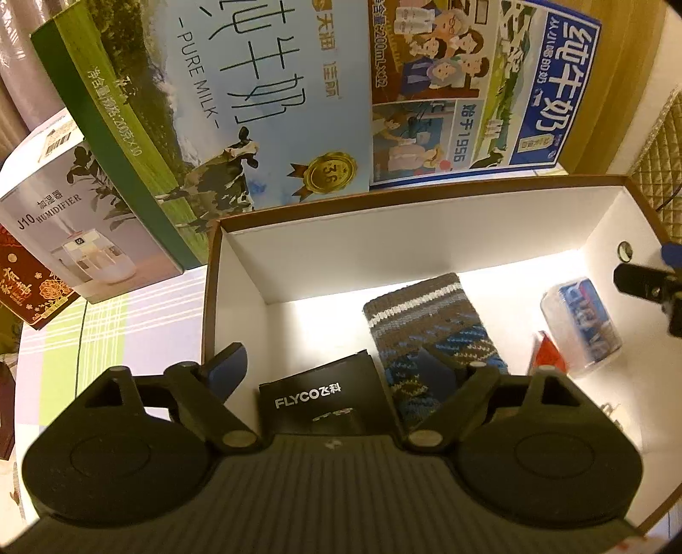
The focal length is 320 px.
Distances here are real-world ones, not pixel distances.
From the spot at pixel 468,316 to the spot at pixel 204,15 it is 11 in.
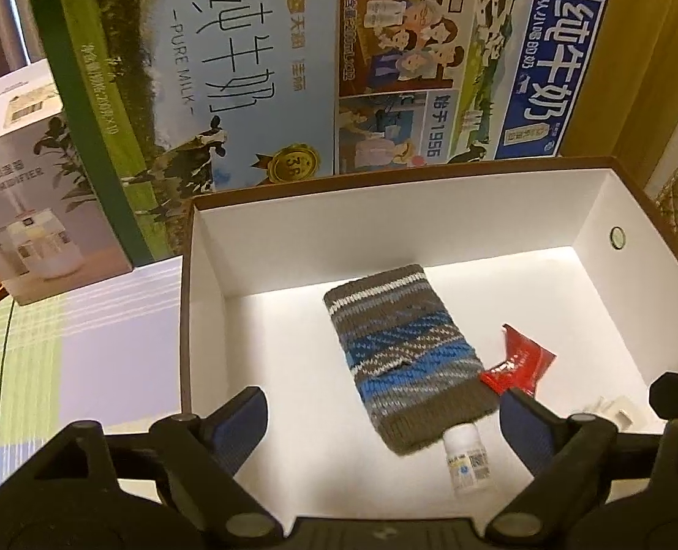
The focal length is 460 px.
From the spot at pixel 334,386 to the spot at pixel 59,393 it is 9 in.
